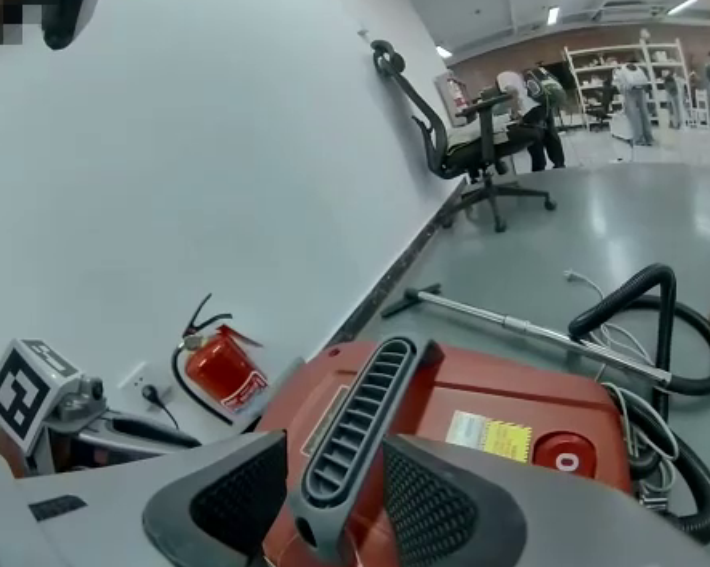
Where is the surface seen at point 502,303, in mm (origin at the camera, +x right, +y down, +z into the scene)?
(503, 59, 762)

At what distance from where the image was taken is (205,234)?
21.40 inches

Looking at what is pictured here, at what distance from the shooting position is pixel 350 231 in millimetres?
932

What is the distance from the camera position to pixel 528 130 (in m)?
0.937

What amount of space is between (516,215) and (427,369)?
145.9cm

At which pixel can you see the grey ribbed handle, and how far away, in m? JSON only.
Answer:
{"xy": [361, 383], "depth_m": 0.128}

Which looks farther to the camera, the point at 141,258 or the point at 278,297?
the point at 278,297

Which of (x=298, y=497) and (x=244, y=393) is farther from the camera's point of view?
(x=244, y=393)

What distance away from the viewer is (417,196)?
1.364m

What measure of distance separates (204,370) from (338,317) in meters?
0.513

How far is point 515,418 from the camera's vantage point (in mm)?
112

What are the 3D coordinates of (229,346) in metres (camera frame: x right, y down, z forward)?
(-0.265, 0.131, 0.461)

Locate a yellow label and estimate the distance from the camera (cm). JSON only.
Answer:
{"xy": [491, 436], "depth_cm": 11.0}

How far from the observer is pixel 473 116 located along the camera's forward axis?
4.373 ft

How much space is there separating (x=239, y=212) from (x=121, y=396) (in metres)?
0.545

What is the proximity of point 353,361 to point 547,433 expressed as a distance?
0.148 meters

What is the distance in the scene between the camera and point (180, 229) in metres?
0.497

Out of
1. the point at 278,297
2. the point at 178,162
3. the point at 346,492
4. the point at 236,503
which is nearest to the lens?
the point at 236,503

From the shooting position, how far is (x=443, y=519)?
5.6cm

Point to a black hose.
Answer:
(664,322)
